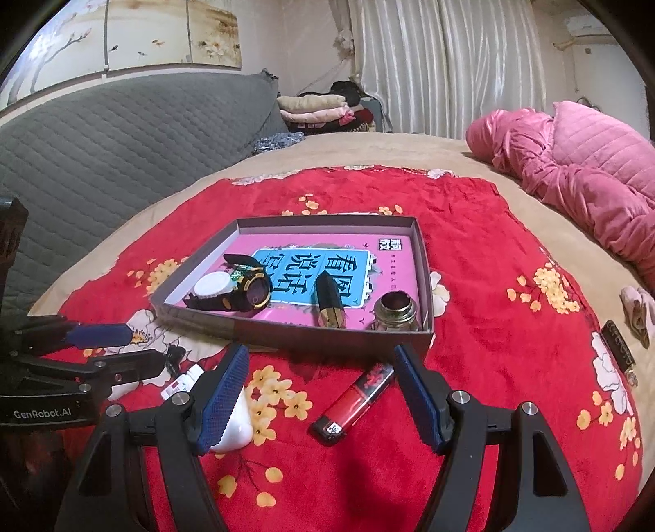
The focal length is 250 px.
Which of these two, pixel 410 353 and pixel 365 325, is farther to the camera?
pixel 365 325

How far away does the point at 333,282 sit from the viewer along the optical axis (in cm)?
25.6

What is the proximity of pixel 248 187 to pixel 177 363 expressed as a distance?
54.5 centimetres

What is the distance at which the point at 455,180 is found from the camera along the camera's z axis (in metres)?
0.512

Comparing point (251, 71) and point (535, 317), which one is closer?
point (535, 317)

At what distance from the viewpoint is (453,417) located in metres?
0.066

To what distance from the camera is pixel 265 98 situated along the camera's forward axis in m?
1.384

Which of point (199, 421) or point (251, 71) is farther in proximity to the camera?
point (251, 71)

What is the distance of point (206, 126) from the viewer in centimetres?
95.1

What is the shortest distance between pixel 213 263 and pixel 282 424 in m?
0.268

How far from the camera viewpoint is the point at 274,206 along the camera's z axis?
0.485 m

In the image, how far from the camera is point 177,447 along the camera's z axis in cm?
4.9

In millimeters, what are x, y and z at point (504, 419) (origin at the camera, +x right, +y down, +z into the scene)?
(64, 49, 62)

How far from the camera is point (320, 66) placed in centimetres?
201.3

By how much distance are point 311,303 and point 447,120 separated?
9.034 feet

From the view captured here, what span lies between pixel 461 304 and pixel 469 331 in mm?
38

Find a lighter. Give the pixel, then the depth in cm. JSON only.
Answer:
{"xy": [354, 403], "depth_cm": 16.7}

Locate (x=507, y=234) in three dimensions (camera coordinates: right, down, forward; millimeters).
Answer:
(317, -80, 344)
